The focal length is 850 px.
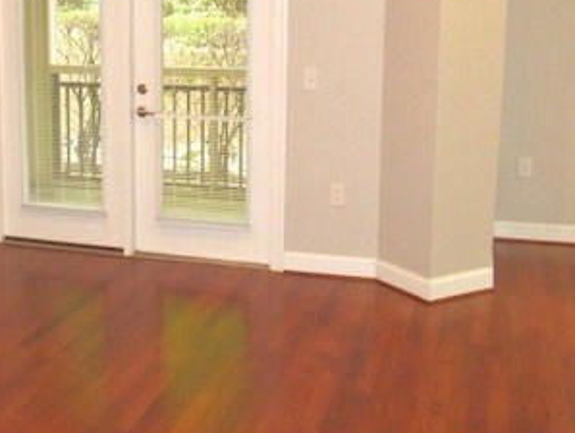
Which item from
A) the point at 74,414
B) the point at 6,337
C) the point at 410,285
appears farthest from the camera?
the point at 410,285

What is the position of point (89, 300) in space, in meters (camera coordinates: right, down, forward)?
(-1.04, 0.44, 4.45)

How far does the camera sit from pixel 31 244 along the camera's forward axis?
5342mm

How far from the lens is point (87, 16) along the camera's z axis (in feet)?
16.3

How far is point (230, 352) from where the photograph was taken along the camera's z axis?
3.89 metres

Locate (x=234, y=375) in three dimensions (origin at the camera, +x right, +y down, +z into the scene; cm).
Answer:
(-23, 67, 366)

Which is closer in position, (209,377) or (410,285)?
(209,377)

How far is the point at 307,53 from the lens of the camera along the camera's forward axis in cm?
469

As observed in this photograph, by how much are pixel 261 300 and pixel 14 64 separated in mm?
2174

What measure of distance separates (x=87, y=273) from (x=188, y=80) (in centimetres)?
127

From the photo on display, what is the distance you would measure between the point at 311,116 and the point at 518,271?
1.51m

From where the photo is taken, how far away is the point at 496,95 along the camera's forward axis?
4550 mm

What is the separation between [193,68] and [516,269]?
7.25 feet

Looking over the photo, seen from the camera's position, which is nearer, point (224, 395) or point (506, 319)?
point (224, 395)

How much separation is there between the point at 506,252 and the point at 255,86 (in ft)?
6.31

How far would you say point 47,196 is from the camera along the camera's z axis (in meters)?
5.31

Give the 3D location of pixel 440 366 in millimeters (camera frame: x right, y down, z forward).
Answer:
(647, 635, 3864)

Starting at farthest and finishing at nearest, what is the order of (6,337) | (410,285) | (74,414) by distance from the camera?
(410,285), (6,337), (74,414)

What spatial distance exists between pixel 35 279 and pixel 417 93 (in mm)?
2337

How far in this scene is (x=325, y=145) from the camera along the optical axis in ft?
15.7

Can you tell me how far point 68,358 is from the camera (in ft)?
12.3

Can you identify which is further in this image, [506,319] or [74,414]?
[506,319]

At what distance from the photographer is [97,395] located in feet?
11.2
